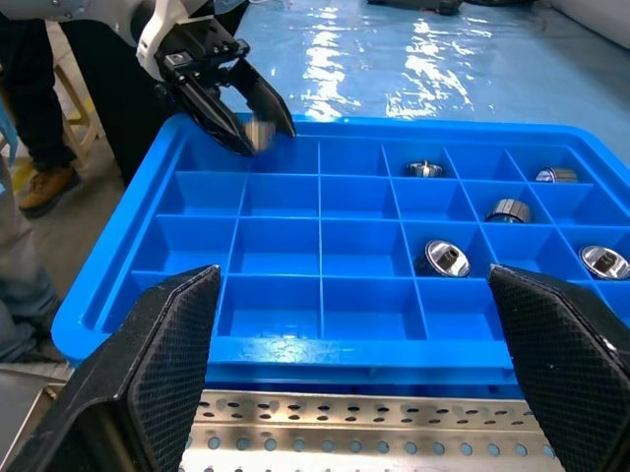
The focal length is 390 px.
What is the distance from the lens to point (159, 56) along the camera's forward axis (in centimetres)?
27.5

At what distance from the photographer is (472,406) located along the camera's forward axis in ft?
0.61

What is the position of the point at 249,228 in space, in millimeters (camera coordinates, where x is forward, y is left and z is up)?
(269, 43, 4)

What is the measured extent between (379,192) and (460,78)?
0.35 m

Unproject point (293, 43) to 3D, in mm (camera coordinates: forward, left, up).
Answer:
(629, 28, 314)

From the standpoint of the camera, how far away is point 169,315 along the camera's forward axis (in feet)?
0.23

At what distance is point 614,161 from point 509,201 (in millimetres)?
98

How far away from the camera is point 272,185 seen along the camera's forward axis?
303 mm

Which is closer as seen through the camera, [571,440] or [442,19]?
[571,440]

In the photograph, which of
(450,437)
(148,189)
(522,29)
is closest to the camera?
(450,437)

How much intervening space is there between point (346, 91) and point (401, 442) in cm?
43.0

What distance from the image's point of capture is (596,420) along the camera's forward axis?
0.06 meters

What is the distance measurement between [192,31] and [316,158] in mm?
137

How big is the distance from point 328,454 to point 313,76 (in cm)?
48.3

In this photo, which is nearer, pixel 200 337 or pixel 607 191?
pixel 200 337

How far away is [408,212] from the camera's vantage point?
32.0 centimetres

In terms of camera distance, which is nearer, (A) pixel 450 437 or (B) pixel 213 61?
(A) pixel 450 437

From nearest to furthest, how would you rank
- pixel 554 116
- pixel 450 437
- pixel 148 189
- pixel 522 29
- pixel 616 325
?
pixel 616 325, pixel 450 437, pixel 148 189, pixel 554 116, pixel 522 29

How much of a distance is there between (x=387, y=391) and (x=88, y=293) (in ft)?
0.53

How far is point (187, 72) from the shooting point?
0.27 metres

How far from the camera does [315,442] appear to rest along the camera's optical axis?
20.1 centimetres

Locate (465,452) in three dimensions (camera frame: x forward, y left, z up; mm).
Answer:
(201, -81, -115)

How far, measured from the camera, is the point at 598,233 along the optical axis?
10.73 inches
